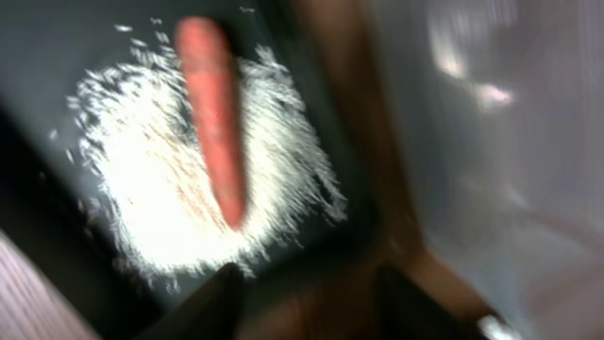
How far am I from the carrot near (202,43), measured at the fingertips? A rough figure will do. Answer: 14 cm.
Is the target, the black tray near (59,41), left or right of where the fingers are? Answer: Left.
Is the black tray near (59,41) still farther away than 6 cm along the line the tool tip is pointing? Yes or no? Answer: Yes.
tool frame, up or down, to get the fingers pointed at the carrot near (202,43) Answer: Up.
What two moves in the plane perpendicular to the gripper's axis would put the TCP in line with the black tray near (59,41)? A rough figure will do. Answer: Left 14 cm, up 6 cm.
